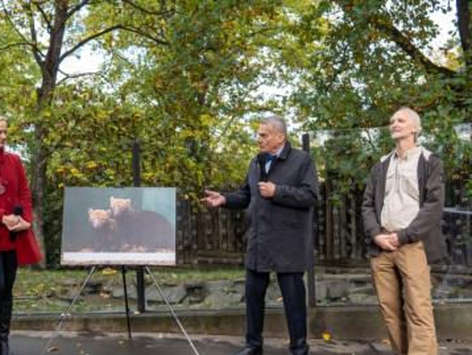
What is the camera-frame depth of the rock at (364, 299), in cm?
676.2
